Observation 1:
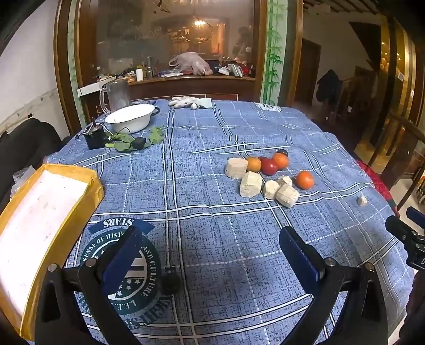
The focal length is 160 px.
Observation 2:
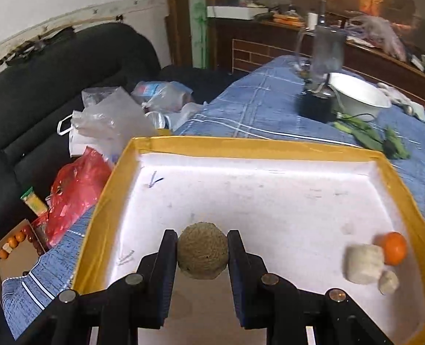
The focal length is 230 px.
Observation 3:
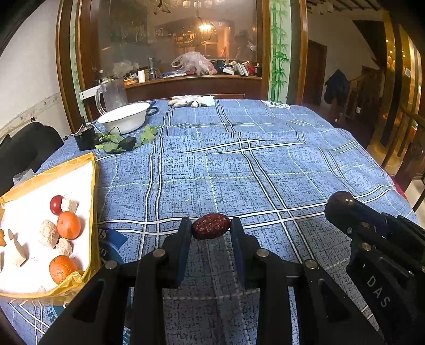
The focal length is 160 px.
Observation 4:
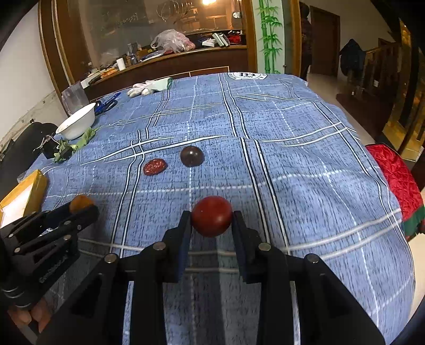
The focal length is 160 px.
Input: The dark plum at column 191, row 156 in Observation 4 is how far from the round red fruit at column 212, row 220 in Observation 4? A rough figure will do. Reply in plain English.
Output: Straight line: 4 inches.
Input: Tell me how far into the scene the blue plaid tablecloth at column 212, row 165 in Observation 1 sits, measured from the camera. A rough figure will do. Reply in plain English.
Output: About 12 inches from the camera.
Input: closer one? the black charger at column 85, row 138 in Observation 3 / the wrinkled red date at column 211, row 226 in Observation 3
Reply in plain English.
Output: The wrinkled red date is closest.
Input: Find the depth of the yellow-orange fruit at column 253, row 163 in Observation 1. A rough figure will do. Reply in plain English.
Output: Maybe 11 inches.
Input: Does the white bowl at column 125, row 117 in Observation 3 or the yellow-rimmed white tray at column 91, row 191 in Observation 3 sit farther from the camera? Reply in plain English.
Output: That's the white bowl.
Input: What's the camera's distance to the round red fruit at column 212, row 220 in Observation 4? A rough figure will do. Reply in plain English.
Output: Somewhere near 4 inches.
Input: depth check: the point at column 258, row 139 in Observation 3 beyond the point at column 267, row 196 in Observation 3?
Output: Yes
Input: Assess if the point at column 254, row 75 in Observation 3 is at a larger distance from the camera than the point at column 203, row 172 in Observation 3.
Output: Yes
